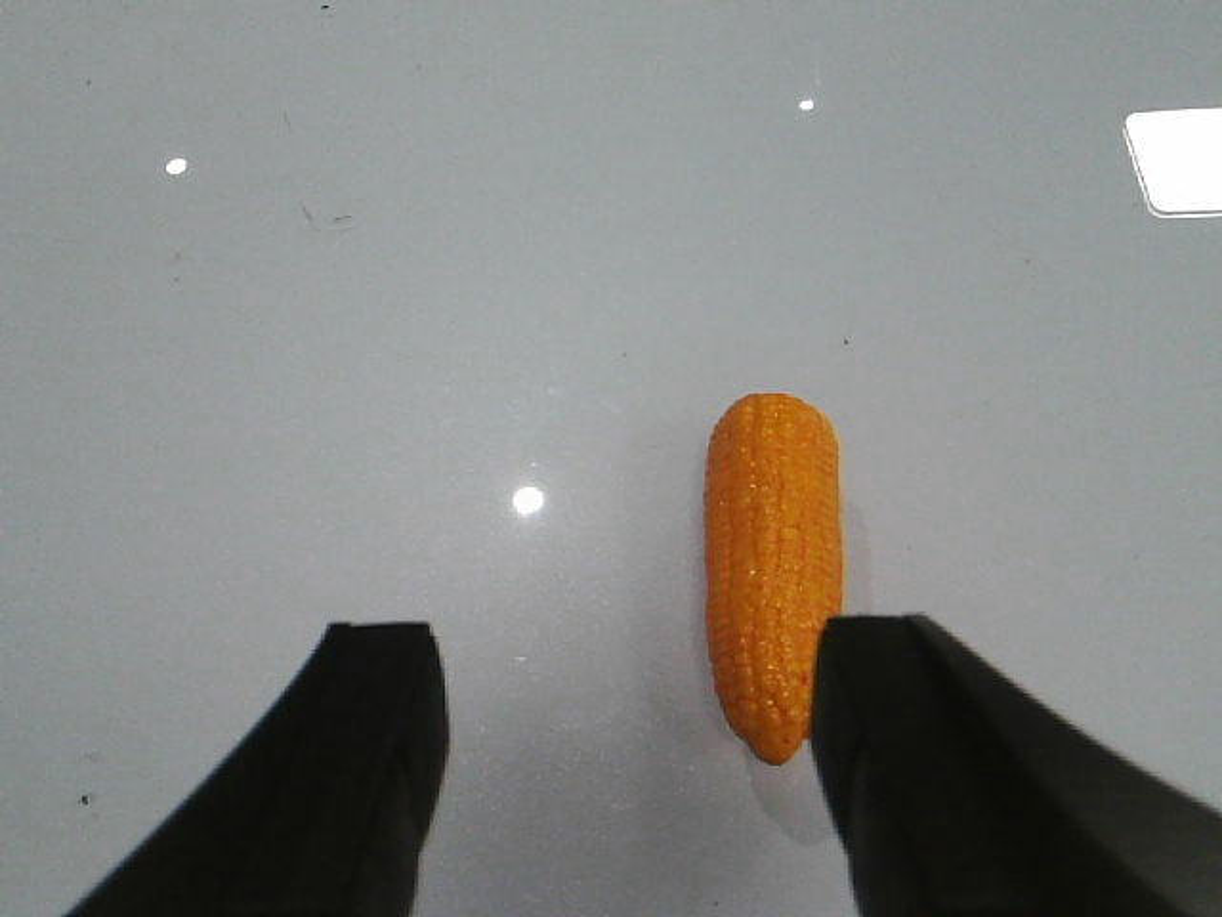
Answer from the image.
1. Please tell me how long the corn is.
It's about 0.130 meters long.
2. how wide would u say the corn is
It's about 0.045 meters across.
